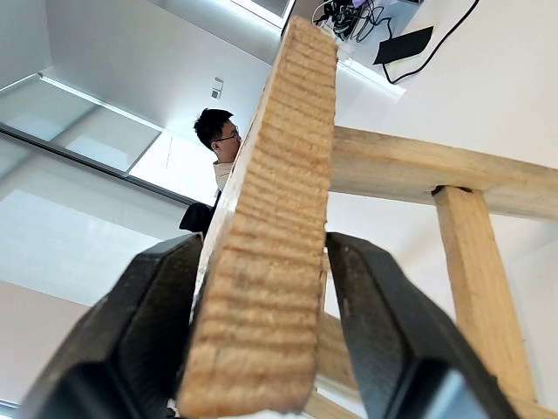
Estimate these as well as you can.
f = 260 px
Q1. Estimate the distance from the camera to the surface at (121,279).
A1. About 2.6 in

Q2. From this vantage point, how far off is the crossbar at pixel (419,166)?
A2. About 4.9 in

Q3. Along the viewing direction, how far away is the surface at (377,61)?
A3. About 24.0 in

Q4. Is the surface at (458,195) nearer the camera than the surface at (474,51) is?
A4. Yes

